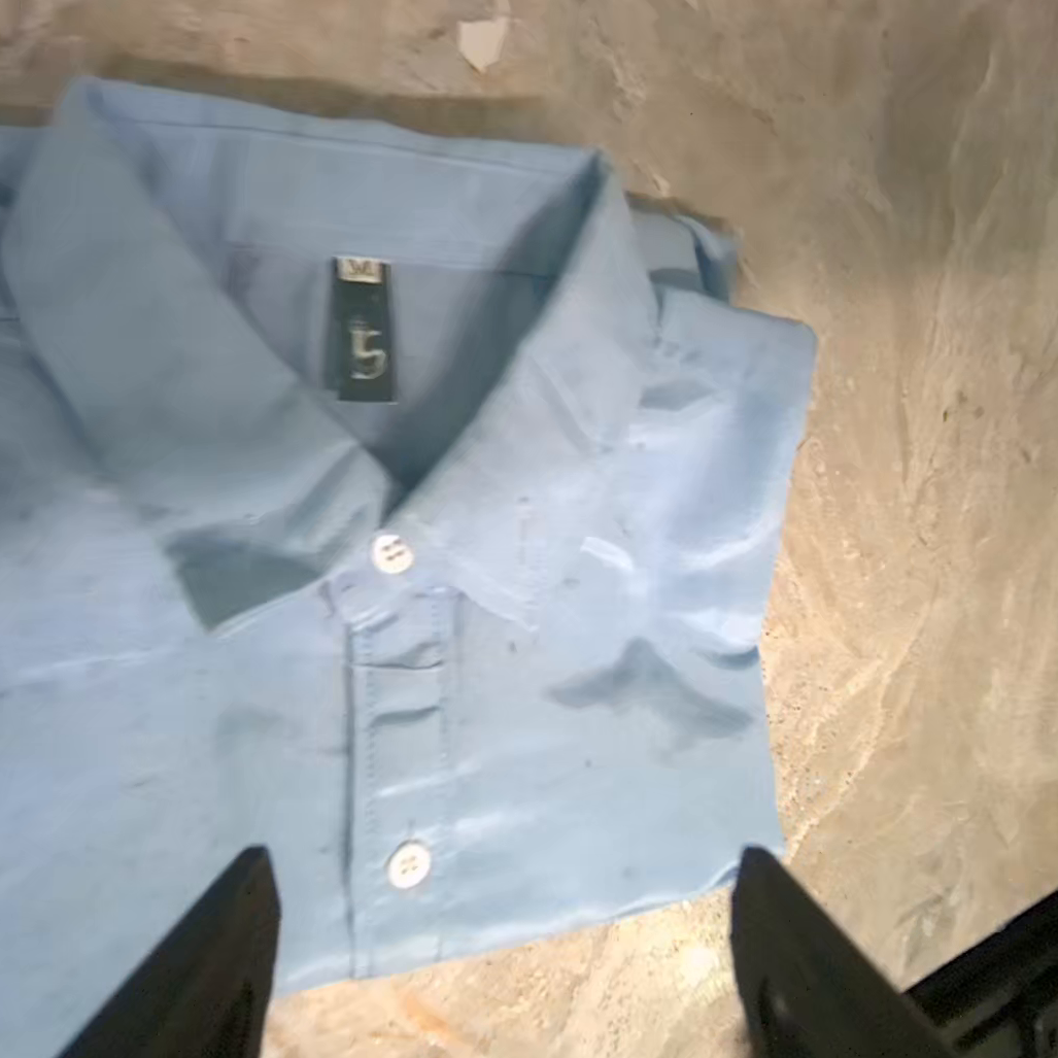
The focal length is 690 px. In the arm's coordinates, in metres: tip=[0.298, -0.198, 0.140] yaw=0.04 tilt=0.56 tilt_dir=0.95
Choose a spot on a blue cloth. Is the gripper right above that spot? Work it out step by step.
Blue cloth: pixel (174, 687)
Going straight down, the gripper lands at: (363, 678)
Gap right in the image: about -0.045 m
Gap up in the image: about -0.002 m
Image right, in the arm's axes = (cos(yaw), sin(yaw)) = (cos(0.04), sin(0.04)) = (0.999, 0.040)
Image up, in the arm's axes = (-sin(yaw), cos(yaw)) = (-0.040, 0.999)
Move = gap right * image right + gap up * image up = -0.045 * (0.999, 0.040) + (-0.002) * (-0.040, 0.999) = (-0.045, -0.004) m
Goal = tip + move = (0.298, -0.198) + (-0.045, -0.004) = (0.253, -0.202) m
Distance to move = sqrt((-0.045)^2 + (-0.004)^2) = 0.045 m
Lined up (within 0.02 m)? 0.045 >= 0.02, so no
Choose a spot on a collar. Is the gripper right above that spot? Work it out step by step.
Collar: pixel (263, 495)
Going straight down, the gripper lands at: (363, 678)
Gap right in the image: about -0.023 m
Gap up in the image: about 0.045 m
Image right, in the arm's axes = (cos(yaw), sin(yaw)) = (cos(0.04), sin(0.04)) = (0.999, 0.040)
Image up, in the arm's axes = (-sin(yaw), cos(yaw)) = (-0.040, 0.999)
Move = gap right * image right + gap up * image up = -0.023 * (0.999, 0.040) + 0.045 * (-0.040, 0.999) = (-0.025, 0.044) m
Goal = tip + move = (0.298, -0.198) + (-0.025, 0.044) = (0.273, -0.154) m
Distance to move = sqrt((-0.025)^2 + 0.044^2) = 0.051 m
Lined up (within 0.02 m)? 0.051 >= 0.02, so no
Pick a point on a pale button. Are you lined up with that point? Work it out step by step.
Pale button: pixel (407, 867)
Going straight down, the gripper lands at: (363, 678)
Gap right in the image: about 0.012 m
Gap up in the image: about -0.050 m
Image right, in the arm's axes = (cos(yaw), sin(yaw)) = (cos(0.04), sin(0.04)) = (0.999, 0.040)
Image up, in the arm's axes = (-sin(yaw), cos(yaw)) = (-0.040, 0.999)
Move = gap right * image right + gap up * image up = 0.012 * (0.999, 0.040) + (-0.050) * (-0.040, 0.999) = (0.014, -0.049) m
Goal = tip + move = (0.298, -0.198) + (0.014, -0.049) = (0.312, -0.247) m
Distance to move = sqrt(0.014^2 + (-0.049)^2) = 0.051 m
Lined up (within 0.02 m)? 0.051 >= 0.02, so no
